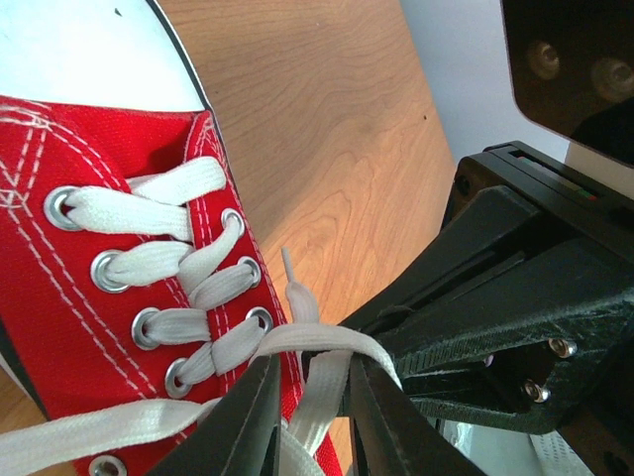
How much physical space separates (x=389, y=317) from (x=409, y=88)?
1.393 ft

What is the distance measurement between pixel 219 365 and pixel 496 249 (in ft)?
0.272

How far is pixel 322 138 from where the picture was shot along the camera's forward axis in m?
0.269

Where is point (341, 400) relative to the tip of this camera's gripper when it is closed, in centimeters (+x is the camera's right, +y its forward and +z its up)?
(0.6, 0.0, -0.5)

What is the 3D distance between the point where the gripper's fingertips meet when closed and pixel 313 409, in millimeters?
7

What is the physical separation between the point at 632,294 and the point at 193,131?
0.390 ft

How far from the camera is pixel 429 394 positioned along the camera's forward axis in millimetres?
110

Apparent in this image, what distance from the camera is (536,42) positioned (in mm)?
88

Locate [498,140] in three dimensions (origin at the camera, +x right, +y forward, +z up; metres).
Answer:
(0.296, 0.613, 0.159)

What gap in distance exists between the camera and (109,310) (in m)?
0.085

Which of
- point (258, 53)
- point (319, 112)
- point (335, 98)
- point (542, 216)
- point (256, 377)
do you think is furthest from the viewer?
point (335, 98)

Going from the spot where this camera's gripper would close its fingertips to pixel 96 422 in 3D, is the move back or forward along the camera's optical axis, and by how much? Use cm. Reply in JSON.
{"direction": "back", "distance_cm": 1.7}

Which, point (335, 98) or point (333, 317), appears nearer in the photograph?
point (333, 317)

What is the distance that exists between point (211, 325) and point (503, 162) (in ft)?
0.350

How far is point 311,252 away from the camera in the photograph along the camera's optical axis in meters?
0.234

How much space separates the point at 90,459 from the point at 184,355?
0.028m

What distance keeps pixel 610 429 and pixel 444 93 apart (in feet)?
1.926

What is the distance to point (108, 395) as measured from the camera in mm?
83

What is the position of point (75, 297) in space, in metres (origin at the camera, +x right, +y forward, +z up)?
(-0.051, 0.082, -0.012)

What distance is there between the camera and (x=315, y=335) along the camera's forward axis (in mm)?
93

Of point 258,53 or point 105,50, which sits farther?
point 258,53

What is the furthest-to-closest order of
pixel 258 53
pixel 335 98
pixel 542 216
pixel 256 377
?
pixel 335 98 → pixel 258 53 → pixel 542 216 → pixel 256 377

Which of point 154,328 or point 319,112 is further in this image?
point 319,112

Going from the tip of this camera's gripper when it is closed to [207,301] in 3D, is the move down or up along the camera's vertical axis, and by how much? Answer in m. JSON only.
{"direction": "up", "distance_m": 0.017}

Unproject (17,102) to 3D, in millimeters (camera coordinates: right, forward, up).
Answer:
(-61, 79, 28)

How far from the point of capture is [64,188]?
3.25 inches

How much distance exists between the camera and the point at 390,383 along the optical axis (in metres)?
0.077
